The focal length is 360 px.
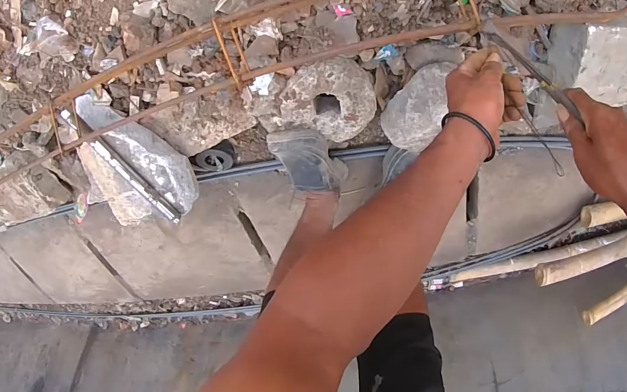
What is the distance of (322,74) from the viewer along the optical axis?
0.540m

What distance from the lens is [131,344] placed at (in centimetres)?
141.7

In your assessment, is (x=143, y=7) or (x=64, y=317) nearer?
(x=143, y=7)

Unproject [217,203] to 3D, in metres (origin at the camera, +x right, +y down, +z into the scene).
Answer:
(-0.253, 0.019, 0.928)

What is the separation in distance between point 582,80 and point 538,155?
1.177ft

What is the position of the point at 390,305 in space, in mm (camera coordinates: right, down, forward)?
(62, 86, 271)

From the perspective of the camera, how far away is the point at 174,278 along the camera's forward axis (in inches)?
46.56

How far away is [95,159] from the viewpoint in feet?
2.006

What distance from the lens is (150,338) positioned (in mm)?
1423

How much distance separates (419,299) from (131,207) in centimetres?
61.7

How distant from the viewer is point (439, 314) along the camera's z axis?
112.2 centimetres

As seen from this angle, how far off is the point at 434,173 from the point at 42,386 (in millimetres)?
2090

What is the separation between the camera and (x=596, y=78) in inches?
17.88

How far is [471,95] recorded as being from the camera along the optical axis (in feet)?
1.047

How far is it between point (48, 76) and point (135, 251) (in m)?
0.668

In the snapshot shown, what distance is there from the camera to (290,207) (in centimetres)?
91.5

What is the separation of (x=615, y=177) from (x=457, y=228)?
2.342 ft

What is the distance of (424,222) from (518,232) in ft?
2.934

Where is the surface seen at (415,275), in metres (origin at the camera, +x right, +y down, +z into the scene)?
(0.087, 0.067, 0.291)
